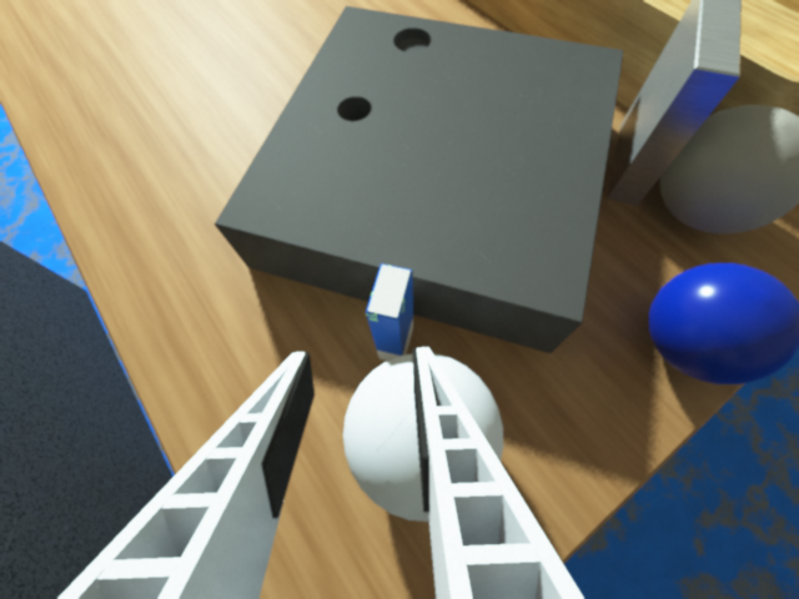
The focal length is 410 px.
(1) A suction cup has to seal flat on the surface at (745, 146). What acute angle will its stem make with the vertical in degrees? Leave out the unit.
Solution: 34
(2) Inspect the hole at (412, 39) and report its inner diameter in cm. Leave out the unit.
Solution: 2.4
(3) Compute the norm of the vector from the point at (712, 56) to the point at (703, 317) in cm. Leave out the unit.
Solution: 11.5
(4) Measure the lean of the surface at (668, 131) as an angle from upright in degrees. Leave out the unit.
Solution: 0
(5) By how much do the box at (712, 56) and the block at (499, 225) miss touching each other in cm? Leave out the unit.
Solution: 1.7
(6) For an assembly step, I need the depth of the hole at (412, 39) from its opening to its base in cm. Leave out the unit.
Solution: 0.7
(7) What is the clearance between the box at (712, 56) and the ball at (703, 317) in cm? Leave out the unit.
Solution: 6.2
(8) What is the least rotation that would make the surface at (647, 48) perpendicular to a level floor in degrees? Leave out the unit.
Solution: 0
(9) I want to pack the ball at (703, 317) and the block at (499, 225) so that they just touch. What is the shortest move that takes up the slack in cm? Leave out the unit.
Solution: 3.8
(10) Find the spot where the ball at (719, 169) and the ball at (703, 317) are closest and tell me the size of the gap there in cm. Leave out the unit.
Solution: 3.0
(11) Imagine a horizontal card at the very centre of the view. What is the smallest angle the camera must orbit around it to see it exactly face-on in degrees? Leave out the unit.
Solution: 24
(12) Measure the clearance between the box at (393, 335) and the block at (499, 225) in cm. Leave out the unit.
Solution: 0.7
